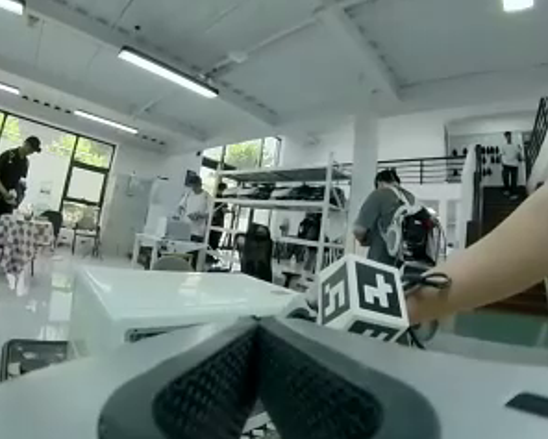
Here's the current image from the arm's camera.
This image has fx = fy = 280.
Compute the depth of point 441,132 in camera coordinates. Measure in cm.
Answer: 541.3 cm
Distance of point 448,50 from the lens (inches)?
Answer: 85.7 in
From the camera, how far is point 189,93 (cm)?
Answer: 374.9 cm
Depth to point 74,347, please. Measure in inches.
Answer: 16.6 in
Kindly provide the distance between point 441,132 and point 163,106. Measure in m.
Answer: 5.663 m
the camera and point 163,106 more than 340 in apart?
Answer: no
